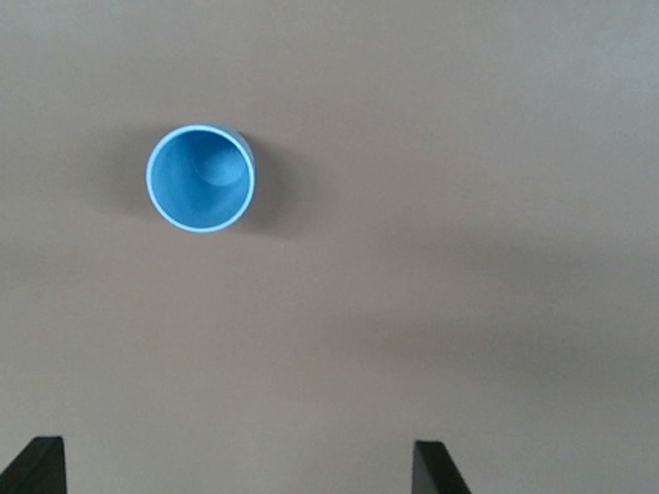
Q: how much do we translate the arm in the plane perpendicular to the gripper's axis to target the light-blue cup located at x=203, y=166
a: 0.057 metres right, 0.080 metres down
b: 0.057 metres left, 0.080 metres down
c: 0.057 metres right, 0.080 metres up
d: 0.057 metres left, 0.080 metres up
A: d: 0.057 metres left, 0.080 metres up
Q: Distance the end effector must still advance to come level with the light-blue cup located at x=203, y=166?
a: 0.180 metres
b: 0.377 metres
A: b: 0.377 metres
